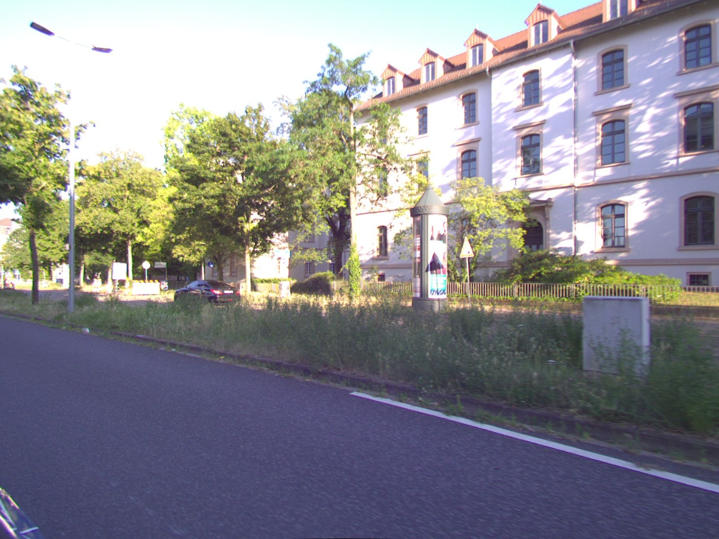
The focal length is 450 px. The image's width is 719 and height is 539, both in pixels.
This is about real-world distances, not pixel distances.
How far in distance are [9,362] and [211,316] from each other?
412 centimetres

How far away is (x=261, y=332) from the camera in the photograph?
827 centimetres

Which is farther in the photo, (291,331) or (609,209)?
(609,209)

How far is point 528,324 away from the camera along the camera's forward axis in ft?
21.3

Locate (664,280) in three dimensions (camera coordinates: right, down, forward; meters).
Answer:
(12.37, 0.41, 18.54)

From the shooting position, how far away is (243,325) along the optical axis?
8188mm

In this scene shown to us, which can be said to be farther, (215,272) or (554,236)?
(215,272)

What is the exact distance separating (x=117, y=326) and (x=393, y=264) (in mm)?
22818

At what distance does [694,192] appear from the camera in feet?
67.8

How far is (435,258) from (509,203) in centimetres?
592

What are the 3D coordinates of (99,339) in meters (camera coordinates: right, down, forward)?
(-5.81, 1.53, 9.89)

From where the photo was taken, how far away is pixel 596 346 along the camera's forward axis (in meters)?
5.08

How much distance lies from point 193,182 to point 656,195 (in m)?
26.1

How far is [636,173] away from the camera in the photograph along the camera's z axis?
72.6ft

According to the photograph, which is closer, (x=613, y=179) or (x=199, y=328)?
(x=199, y=328)

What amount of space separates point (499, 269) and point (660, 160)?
9.15 metres

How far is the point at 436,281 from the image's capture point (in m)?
19.0

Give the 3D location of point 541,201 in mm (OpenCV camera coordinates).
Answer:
(9705, -3571, 24239)

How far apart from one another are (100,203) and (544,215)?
42.3 metres

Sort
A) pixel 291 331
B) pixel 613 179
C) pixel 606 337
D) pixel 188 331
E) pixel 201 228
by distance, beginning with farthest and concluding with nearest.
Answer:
1. pixel 201 228
2. pixel 613 179
3. pixel 188 331
4. pixel 291 331
5. pixel 606 337

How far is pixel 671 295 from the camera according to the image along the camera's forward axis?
1767 centimetres

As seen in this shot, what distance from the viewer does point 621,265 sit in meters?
22.4

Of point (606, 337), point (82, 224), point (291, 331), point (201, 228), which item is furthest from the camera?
point (82, 224)
